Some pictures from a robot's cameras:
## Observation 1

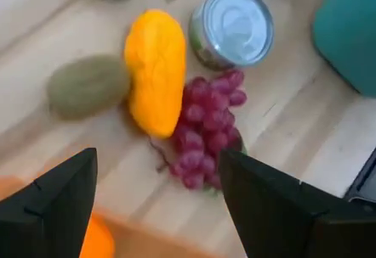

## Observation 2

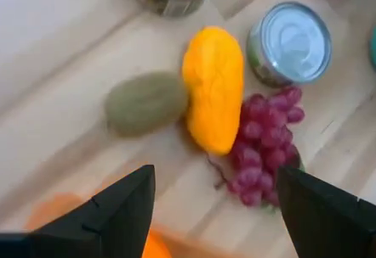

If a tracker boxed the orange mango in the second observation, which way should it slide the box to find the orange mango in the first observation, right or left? left
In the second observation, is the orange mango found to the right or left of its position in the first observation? right
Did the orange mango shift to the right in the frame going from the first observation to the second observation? yes
